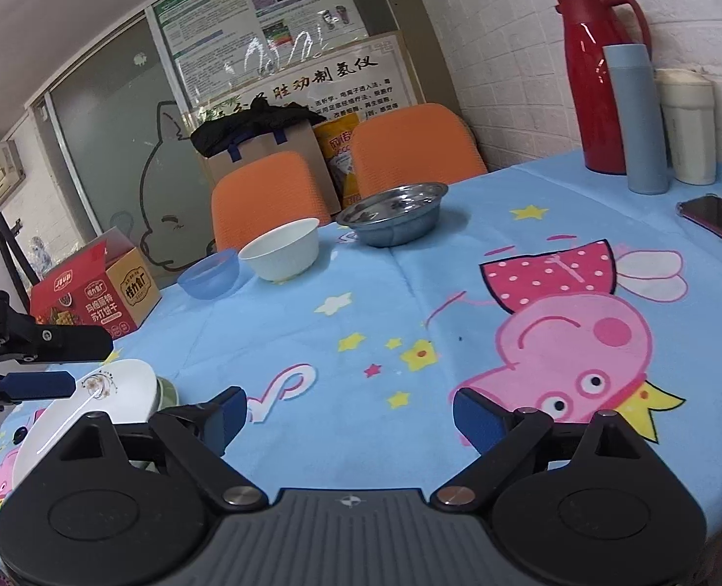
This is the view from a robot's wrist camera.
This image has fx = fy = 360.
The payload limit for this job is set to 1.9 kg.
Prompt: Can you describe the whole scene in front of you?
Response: I'm looking across a table with a blue cartoon-print cover, with my dark gripper at the bottom of the view. Several bowls sit toward the far side, white dishes and a red and brown carton are on the left, and a red pitcher stands with two other containers on the right. Behind the table are two orange chairs, a cardboard box with a black item on top, and posters with Chinese text.

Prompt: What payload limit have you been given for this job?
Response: 1.9 kg

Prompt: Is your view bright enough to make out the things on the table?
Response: Yes, the scene is evenly lit and the items on the table are easy to make out.

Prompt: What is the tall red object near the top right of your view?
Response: It is a red jug or thermos-style pitcher with a handle.

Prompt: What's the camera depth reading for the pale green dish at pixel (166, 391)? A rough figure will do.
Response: 258 millimetres.

